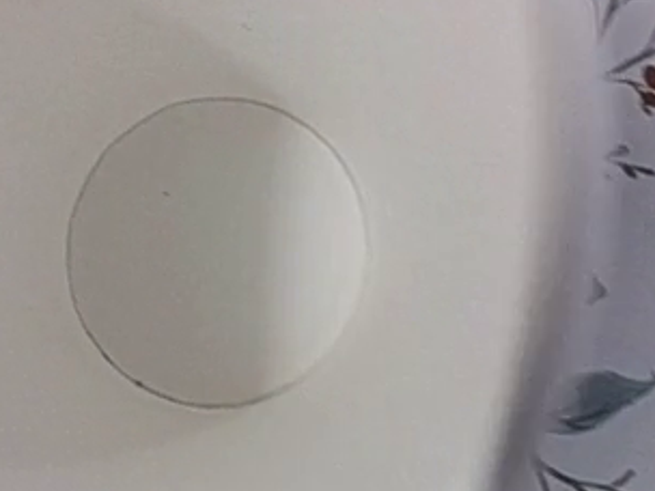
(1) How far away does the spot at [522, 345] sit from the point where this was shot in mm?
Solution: Estimated at 140 mm.
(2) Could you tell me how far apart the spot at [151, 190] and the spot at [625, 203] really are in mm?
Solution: The distance is about 96 mm.
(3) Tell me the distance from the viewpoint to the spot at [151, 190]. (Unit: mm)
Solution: Maybe 145 mm.
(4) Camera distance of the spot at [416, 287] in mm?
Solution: 142 mm from the camera.
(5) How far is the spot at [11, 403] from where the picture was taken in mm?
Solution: 142 mm, roughly.
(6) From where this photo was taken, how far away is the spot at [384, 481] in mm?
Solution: About 139 mm.
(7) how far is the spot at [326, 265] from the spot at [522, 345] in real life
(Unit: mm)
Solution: It's about 42 mm.
